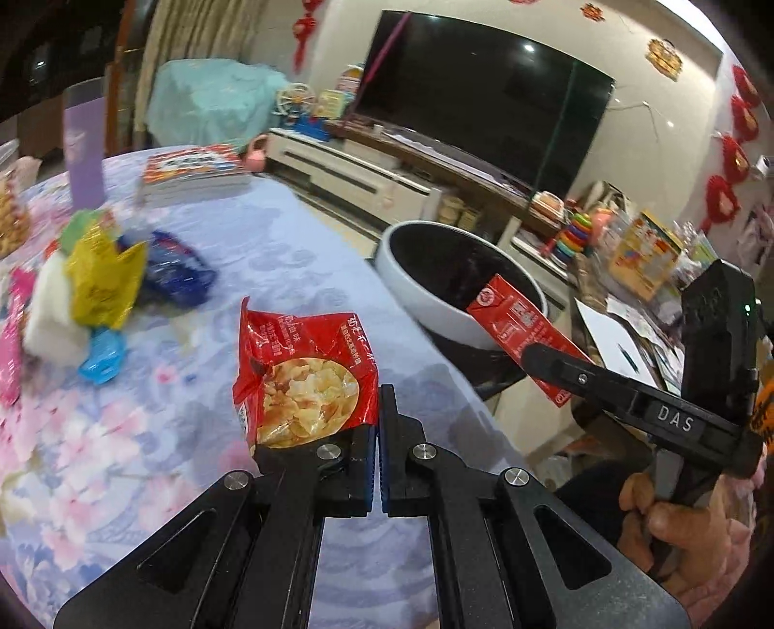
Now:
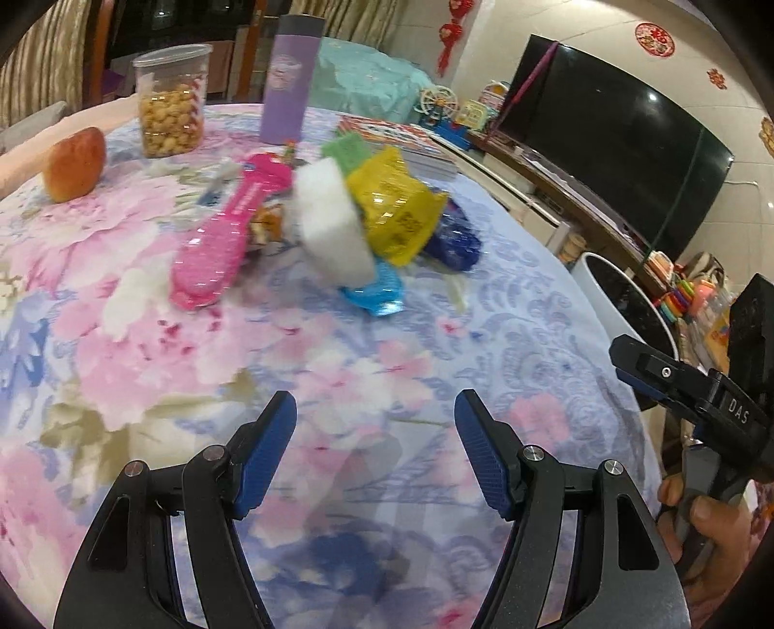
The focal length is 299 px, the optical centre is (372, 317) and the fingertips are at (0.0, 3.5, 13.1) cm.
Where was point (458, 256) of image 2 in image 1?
[181, 295]
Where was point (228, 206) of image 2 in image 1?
[9, 319]
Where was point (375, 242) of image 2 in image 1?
[85, 319]
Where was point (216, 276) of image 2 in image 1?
[10, 380]
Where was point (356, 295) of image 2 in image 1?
[85, 370]
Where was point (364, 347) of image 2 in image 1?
[95, 413]
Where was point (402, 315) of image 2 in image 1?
[125, 375]
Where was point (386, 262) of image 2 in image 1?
[109, 328]
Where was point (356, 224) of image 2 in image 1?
[56, 313]
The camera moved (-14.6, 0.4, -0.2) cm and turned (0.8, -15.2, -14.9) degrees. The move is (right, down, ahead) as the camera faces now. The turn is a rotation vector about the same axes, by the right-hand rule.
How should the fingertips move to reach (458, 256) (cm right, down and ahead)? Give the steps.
In image 1: (181, 295)
Lens distortion: too large to triangulate
Estimated depth ~ 22.2 cm
Right of the camera ~ 6.7 cm
Down from the camera ~ -4.8 cm
From the fingertips = (right, down, depth) - fingertips = (6.7, -4.8, 22.2) - (0.0, 3.5, 13.1) = (6.7, -8.3, 9.1) cm
Between the fingers? no
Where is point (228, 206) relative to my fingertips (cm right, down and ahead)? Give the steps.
In image 1: (9, 319)
Lens distortion: too large to triangulate
Estimated depth ~ 15.8 cm
Right of the camera ~ -8.8 cm
Down from the camera ~ -6.8 cm
From the fingertips = (right, down, depth) - fingertips = (-8.8, -6.8, 15.8) - (0.0, 3.5, 13.1) = (-8.8, -10.3, 2.7) cm
Between the fingers? no
